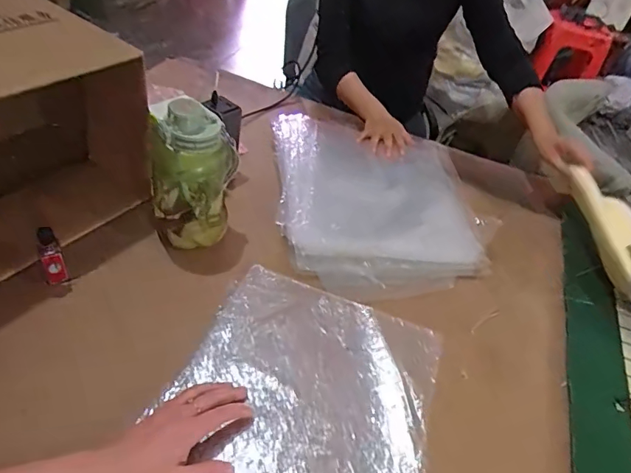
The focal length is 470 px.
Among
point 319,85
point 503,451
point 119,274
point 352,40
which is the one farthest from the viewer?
point 319,85

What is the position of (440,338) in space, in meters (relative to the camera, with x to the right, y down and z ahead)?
(0.178, 0.146, 0.678)

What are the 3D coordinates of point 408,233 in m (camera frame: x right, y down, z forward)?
(0.153, -0.005, 0.779)

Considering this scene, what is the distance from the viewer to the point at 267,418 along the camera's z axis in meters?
0.552

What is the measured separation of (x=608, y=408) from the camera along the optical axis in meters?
0.635

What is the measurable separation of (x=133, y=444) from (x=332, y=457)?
0.701 feet

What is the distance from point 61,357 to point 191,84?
0.684 m

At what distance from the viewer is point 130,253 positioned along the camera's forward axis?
698 millimetres

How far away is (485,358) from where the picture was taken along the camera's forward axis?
2.191 feet

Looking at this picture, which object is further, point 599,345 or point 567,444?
point 599,345

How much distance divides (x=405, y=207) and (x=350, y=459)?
1.384 feet

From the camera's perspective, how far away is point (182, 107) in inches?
24.05

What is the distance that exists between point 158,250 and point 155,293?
7.5 cm

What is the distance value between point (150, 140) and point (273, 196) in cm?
24.9

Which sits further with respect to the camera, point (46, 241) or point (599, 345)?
point (599, 345)

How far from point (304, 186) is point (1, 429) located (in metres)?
0.537

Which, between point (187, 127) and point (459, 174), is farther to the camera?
point (459, 174)

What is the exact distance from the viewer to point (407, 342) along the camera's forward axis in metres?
0.659

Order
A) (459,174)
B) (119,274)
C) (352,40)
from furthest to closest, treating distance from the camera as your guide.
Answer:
(352,40)
(459,174)
(119,274)

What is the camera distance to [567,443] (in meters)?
0.601

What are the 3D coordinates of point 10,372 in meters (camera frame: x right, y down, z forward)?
(-0.369, 0.165, 0.575)

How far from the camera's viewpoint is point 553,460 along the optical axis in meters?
0.582

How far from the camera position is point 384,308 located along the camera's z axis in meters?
0.693
